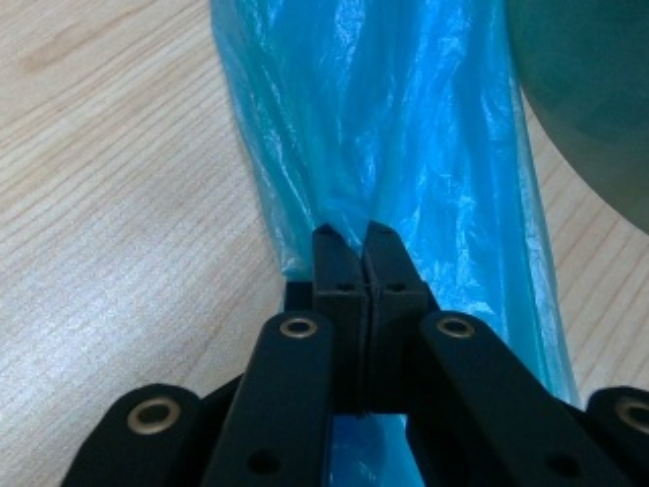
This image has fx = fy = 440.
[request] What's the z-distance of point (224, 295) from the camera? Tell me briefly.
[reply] 4.3 inches from the camera.
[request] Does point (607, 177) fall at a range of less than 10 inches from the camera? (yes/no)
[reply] yes
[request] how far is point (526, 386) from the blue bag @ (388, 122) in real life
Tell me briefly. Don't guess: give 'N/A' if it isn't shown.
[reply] Around 2.9 inches.
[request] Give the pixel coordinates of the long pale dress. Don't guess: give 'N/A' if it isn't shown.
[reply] N/A
